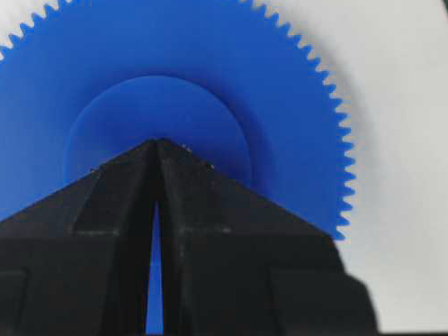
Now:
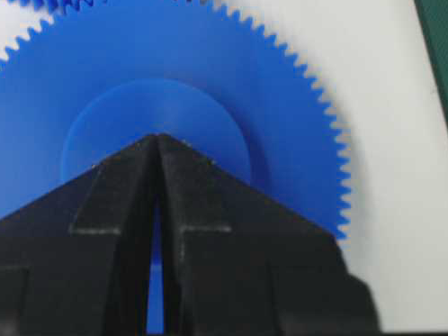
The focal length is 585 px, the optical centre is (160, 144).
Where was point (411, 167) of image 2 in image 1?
out of view
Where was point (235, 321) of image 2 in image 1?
on the gripper
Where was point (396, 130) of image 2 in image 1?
out of view
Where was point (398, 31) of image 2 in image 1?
out of view
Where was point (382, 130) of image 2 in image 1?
out of view
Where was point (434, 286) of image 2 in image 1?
out of view
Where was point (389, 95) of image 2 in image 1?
out of view
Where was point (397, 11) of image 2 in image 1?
out of view
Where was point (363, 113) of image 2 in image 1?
out of view
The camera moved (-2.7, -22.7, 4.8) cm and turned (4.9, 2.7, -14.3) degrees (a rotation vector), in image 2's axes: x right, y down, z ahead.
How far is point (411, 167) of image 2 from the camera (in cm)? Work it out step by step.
In image 1: out of view, so can't triangulate
Depth by eye ≈ 18.7 cm
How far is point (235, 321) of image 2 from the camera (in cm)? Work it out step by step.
In image 1: it moves with the camera, so can't triangulate
Depth by eye ≈ 6.4 cm
